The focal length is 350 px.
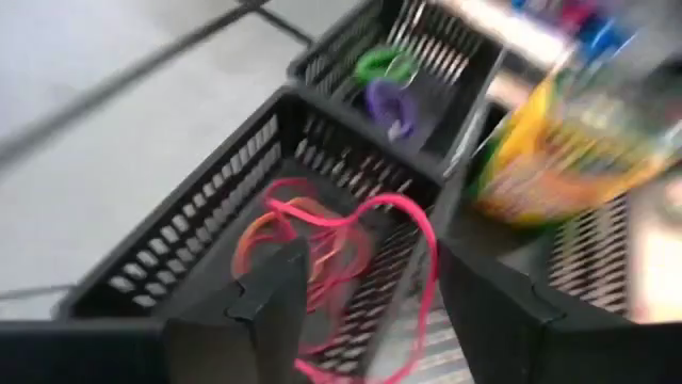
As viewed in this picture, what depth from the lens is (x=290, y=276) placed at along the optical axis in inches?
3.16

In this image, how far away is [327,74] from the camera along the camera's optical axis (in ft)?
0.829

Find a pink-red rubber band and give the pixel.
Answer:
[362,240]

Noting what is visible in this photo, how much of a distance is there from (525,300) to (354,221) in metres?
0.166

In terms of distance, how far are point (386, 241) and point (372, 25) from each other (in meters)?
0.187

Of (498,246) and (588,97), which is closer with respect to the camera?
(588,97)

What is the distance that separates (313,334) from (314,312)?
0.012 meters

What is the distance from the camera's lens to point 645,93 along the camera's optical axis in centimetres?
20.5

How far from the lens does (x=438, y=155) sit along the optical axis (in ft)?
0.793

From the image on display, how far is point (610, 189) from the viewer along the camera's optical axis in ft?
0.664

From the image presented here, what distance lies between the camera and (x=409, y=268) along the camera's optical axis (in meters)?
0.172

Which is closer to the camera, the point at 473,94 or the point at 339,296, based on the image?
the point at 339,296

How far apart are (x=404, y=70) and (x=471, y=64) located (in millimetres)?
59

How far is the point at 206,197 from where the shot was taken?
0.584ft

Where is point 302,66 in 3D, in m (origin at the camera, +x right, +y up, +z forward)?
(-0.027, 0.082, 0.220)

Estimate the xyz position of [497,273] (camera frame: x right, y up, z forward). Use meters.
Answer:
(0.034, -0.018, 0.077)

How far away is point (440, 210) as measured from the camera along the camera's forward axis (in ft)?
0.612

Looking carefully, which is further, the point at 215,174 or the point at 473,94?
the point at 473,94
